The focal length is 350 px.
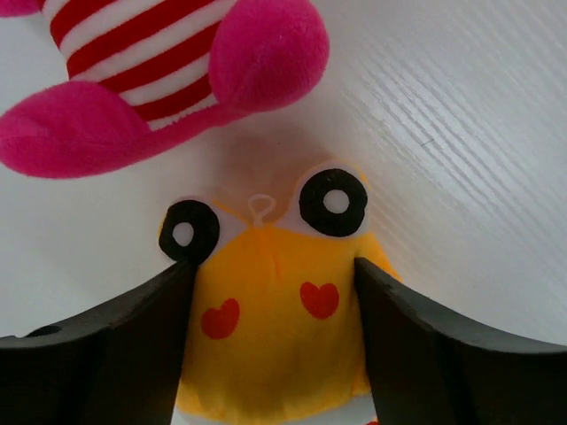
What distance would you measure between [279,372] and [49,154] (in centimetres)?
10.5

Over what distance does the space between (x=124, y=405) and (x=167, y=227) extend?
70mm

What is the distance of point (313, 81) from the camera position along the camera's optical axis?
0.361 ft

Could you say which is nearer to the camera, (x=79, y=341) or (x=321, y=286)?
(x=79, y=341)

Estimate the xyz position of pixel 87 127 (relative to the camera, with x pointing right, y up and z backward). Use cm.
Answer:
(-6.5, 2.9, -11.4)

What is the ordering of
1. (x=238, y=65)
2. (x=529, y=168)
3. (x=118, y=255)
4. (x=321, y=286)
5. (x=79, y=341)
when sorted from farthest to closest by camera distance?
(x=118, y=255) → (x=529, y=168) → (x=321, y=286) → (x=238, y=65) → (x=79, y=341)

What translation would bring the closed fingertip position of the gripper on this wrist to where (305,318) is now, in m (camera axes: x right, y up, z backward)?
(0.011, -0.016, 0.027)

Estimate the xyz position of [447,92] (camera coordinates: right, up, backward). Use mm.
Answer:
(74, 55, -155)

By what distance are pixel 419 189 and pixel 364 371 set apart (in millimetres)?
89

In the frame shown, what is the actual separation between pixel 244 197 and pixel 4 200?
0.486 feet

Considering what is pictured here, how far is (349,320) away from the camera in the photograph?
0.415 feet

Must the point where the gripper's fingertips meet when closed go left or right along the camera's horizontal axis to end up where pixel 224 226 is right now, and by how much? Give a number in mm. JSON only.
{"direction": "left", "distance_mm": 19}

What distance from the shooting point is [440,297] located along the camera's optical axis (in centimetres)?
18.0

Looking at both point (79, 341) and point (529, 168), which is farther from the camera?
point (529, 168)

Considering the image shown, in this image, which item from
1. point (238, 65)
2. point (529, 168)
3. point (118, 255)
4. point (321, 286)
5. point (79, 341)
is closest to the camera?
point (79, 341)

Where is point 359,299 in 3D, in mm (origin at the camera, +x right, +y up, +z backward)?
(29, -33, -134)

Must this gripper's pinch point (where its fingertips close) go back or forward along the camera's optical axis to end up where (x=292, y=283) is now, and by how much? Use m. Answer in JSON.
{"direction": "back", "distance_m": 0.024}

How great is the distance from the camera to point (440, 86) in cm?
15.5

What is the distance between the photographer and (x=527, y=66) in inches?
5.83

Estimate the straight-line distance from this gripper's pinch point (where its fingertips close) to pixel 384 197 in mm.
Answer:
65

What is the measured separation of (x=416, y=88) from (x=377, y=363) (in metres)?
0.119

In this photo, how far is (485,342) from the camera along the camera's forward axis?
0.064 m

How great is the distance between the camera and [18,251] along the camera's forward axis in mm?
213

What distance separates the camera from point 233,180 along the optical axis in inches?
7.08

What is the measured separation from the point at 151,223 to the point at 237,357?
4.14 inches

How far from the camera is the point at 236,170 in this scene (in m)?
0.178

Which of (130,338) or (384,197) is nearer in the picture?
(130,338)
